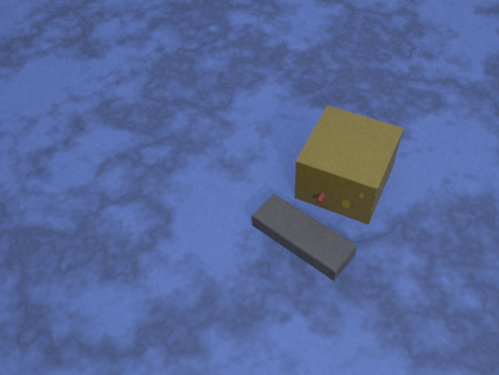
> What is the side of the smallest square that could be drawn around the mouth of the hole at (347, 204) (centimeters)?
1.1
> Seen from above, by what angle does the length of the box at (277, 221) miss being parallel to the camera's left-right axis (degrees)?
40
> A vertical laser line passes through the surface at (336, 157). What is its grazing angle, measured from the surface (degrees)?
90
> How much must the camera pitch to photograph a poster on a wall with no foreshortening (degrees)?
53
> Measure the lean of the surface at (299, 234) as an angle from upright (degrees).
90
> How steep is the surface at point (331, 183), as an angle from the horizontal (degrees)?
90
